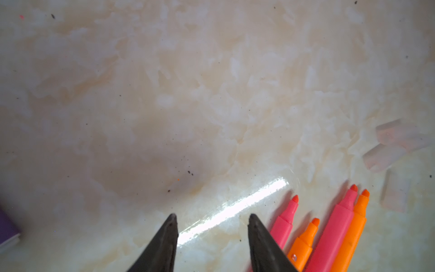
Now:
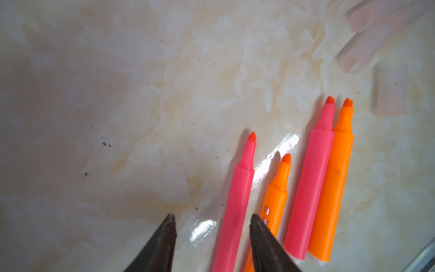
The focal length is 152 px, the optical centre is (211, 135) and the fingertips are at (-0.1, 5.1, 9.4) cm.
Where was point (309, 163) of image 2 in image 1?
[330, 230]
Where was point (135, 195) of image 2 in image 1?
[199, 217]
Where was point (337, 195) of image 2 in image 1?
[347, 261]
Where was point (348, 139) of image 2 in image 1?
[362, 221]
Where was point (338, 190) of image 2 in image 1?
[348, 257]
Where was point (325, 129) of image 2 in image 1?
[347, 208]
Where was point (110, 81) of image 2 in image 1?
[206, 128]
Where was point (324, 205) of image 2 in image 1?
[335, 265]
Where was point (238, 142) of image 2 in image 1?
[282, 198]
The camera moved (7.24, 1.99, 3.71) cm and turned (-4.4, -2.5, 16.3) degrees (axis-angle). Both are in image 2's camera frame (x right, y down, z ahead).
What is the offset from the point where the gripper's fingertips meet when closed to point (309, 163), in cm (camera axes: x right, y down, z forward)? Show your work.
In image 1: (330, 230)
Lens distortion: small
Without the rotation = (330, 230) rotated by (4.4, 2.5, -16.3) degrees = (357, 180)
Parallax in x = 357 - 309 = 48 px
Pixels from centre = 357 - 211 = 146 px
Depth = (focal length · move right - pixels from centre · move ahead) / parallax = (152 · 7.24 - 146 · 3.71) / 48 = (1100.48 - 541.66) / 48 = 558.82 / 48 = 11.6 cm
Right of the camera = (x - centre x) · depth / focal length = (309 - 211) · 11.6 / 152 = 7.5 cm
Down from the camera = (y - centre y) · depth / focal length = (163 - 135) · 11.6 / 152 = 2.1 cm
Offset = (right, down, depth) - fingertips = (7.5, 2.1, 11.6) - (-0.1, 5.1, 9.4) = (7.6, -3.0, 2.2) cm
If I closed now, would that point be between the fingertips? no
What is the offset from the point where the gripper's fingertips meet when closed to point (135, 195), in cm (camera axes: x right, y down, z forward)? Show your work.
In image 1: (199, 217)
Lens distortion: small
Without the rotation = (199, 217) rotated by (4.4, 2.5, -16.3) degrees = (227, 202)
Parallax in x = 227 - 135 = 92 px
Pixels from centre = 227 - 211 = 16 px
Depth = (focal length · move right - pixels from centre · move ahead) / parallax = (152 · 7.24 - 16 · 3.71) / 92 = (1100.48 - 59.36) / 92 = 1041.12 / 92 = 11.3 cm
Right of the camera ≈ -5.7 cm
Down from the camera ≈ 4.1 cm
Offset = (right, down, depth) - fingertips = (-5.7, 4.1, 11.3) - (-0.1, 5.1, 9.4) = (-5.6, -1.0, 1.9) cm
If I closed now, would that point be between the fingertips? no
